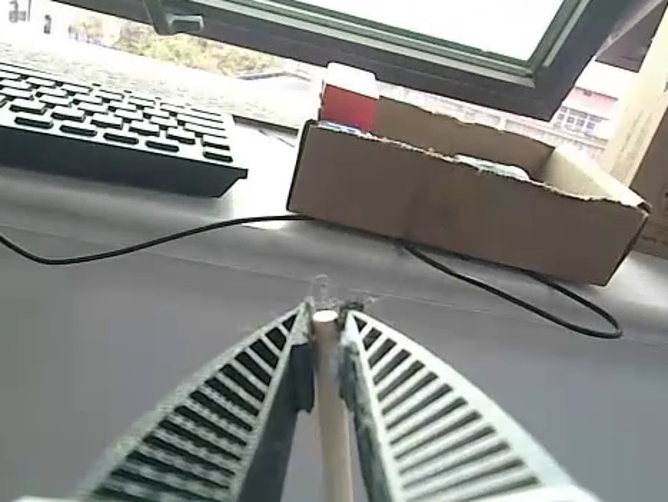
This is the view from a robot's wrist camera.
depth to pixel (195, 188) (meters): 0.312
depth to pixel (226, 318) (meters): 0.366
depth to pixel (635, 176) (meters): 0.403
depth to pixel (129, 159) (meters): 0.298
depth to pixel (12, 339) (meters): 0.365
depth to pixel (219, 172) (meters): 0.306
